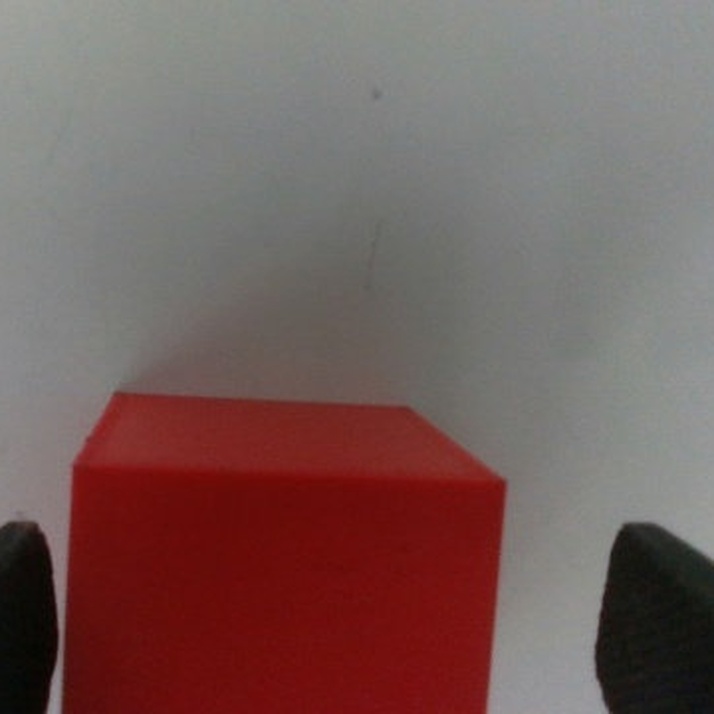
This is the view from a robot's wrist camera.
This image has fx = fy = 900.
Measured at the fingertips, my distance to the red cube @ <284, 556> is 0.023 m.
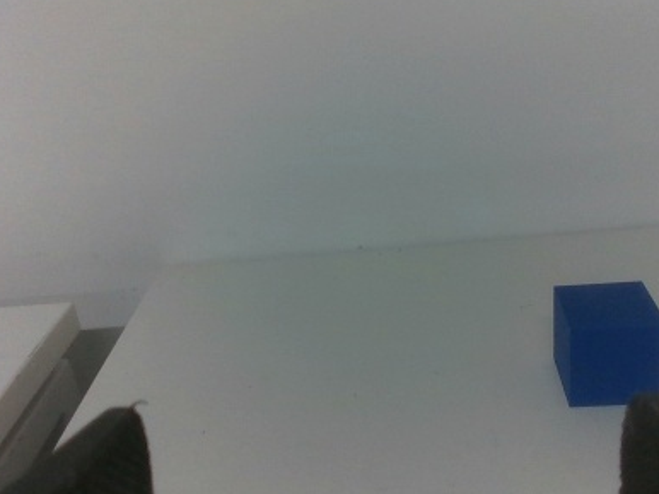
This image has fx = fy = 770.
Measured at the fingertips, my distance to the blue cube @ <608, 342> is 0.307 m.
